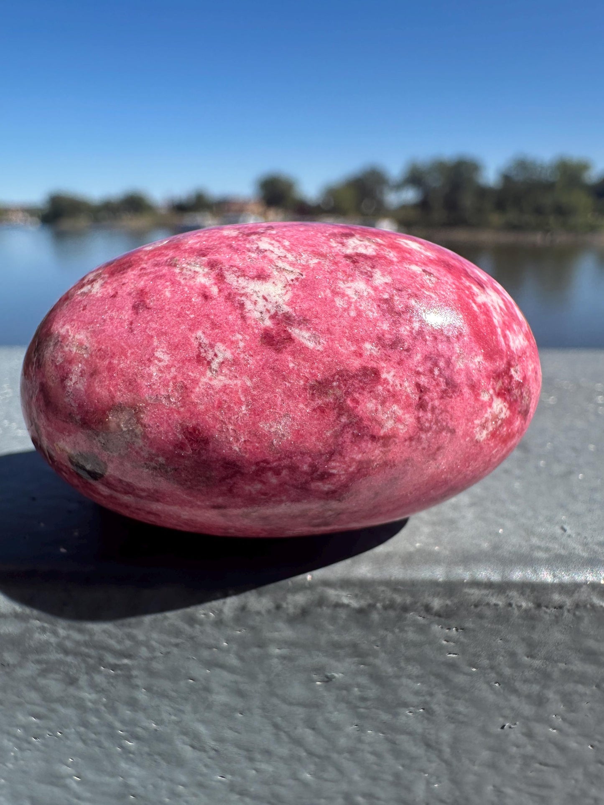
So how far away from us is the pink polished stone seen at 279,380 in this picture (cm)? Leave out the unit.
10.1
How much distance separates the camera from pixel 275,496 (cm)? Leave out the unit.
10.2
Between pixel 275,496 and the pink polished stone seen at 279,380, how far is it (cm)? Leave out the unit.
1.4
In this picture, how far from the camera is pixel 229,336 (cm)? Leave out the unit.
10.2
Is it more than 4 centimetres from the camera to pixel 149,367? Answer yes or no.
yes
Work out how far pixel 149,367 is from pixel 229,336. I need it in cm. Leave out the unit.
1.0
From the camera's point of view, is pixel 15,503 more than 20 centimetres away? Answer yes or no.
no
